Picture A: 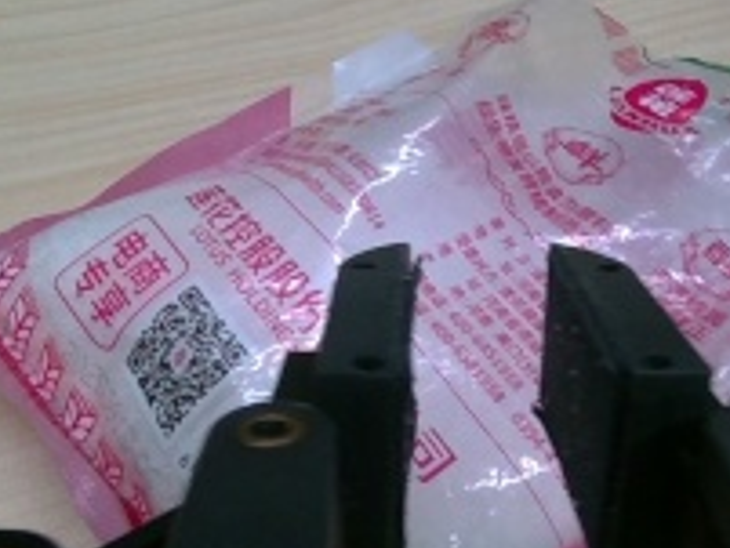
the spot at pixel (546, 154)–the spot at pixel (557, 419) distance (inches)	3.8
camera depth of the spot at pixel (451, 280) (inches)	6.1
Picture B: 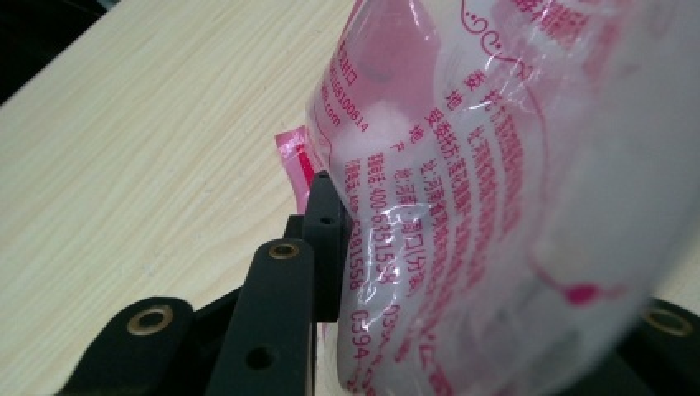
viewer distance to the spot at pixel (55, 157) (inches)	10.4
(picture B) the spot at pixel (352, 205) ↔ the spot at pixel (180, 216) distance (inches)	5.2
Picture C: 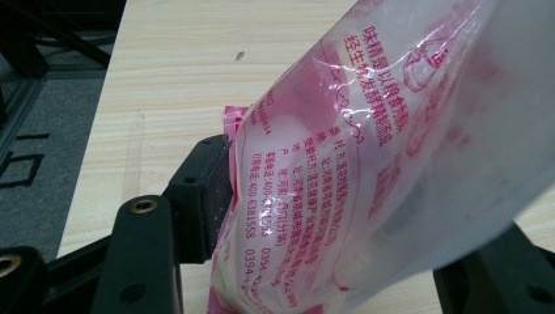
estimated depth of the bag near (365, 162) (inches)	3.3
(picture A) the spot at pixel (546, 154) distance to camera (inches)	7.2
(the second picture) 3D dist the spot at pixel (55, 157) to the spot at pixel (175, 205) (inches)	5.8
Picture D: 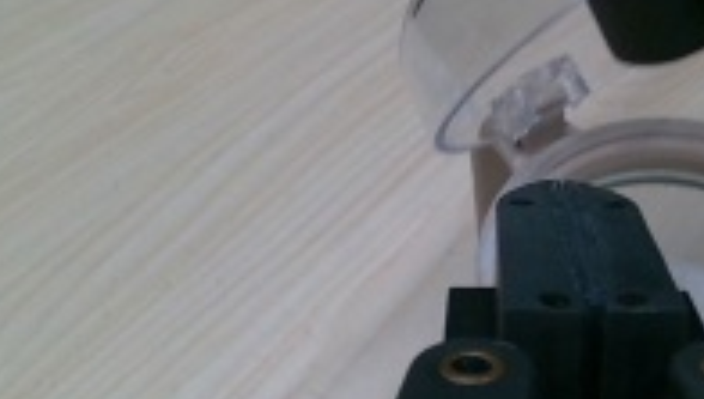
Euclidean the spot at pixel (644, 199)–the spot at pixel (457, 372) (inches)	4.6
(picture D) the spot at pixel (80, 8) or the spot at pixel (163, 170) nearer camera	spot at pixel (163, 170)
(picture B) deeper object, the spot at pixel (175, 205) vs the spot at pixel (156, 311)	spot at pixel (175, 205)
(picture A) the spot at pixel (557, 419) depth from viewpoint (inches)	4.0
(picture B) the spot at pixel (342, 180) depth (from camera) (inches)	3.8
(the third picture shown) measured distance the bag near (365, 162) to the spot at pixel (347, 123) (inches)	0.5
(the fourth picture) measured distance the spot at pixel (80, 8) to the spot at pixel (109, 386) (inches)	9.2
